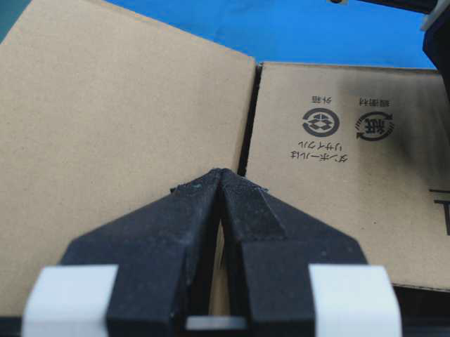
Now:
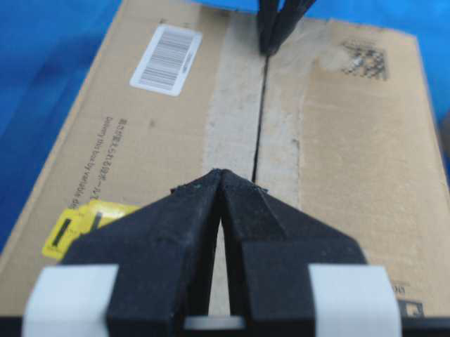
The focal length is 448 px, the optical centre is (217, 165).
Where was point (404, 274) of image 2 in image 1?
out of view
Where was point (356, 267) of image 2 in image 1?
on the gripper
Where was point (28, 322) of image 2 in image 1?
on the gripper
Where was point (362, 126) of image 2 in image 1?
out of view
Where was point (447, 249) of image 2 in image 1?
out of view
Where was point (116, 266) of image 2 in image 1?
on the gripper
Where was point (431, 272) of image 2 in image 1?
out of view
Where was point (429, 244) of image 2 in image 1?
out of view
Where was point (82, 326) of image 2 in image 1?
on the gripper
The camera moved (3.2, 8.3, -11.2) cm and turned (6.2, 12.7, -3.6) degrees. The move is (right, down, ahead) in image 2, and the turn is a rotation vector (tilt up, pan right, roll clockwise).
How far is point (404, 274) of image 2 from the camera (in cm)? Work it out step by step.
Match in image 1: out of view, so can't triangulate
Estimated depth ≈ 21.9 cm
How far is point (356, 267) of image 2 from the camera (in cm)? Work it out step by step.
Match in image 1: it moves with the camera, so can't triangulate
Estimated depth ≈ 7.2 cm
